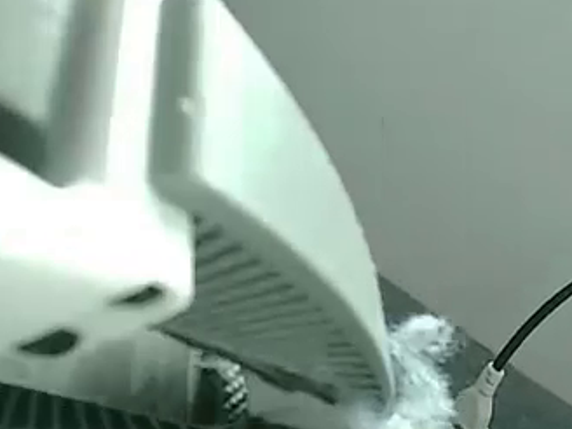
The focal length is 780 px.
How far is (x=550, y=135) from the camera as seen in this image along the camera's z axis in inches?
19.60

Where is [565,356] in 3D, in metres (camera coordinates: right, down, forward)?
(0.194, 0.098, 0.527)

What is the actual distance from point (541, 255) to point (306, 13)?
0.249 meters

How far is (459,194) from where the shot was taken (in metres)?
0.551

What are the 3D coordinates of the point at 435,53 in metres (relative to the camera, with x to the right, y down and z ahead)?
(0.101, -0.109, 0.538)

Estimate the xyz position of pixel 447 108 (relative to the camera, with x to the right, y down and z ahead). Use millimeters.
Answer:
(111, -72, 542)

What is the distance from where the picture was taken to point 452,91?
0.537 metres

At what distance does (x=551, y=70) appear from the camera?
48.7 cm

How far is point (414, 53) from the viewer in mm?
549

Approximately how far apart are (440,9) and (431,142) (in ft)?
0.290

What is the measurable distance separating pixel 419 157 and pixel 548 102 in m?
0.105

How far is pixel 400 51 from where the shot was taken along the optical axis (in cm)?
55.6

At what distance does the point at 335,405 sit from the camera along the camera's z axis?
0.109 m

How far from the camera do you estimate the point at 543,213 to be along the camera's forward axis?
0.513m

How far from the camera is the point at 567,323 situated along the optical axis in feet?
1.709
